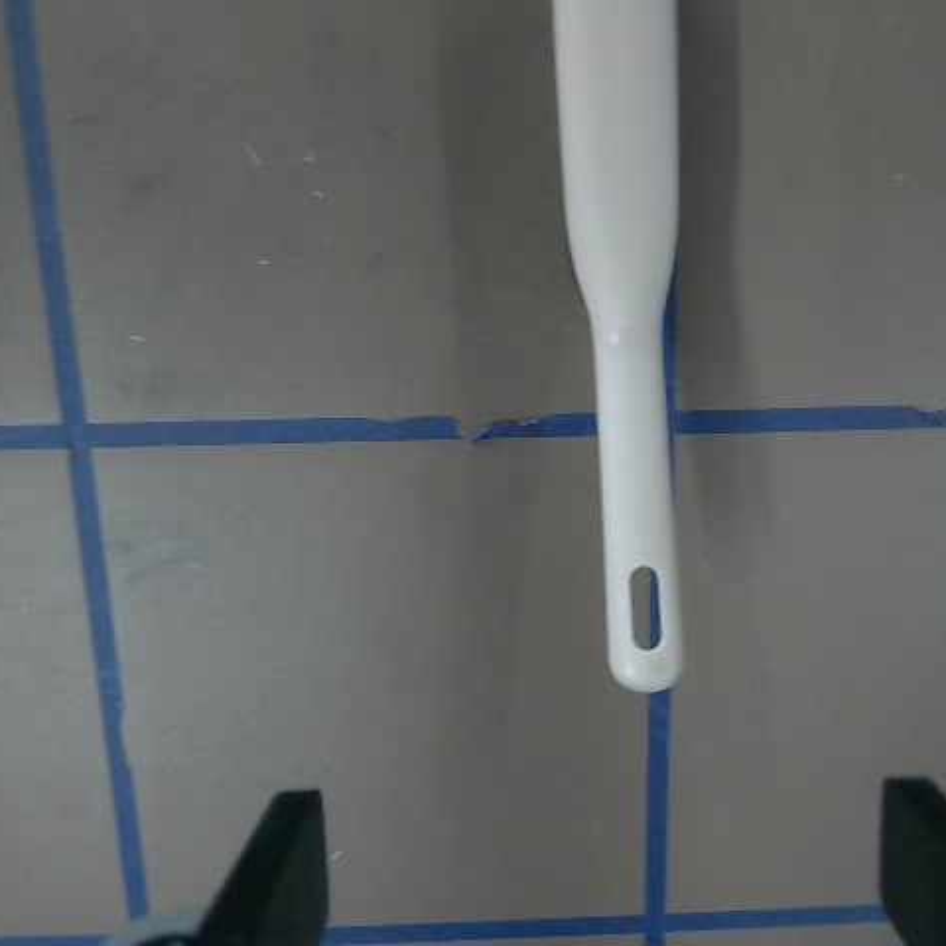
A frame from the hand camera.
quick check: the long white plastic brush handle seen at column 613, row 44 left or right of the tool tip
right

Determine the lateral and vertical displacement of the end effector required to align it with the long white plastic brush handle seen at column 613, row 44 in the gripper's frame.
1.4 centimetres right, then 18.0 centimetres up

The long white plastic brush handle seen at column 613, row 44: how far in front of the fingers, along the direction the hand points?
14.7 centimetres

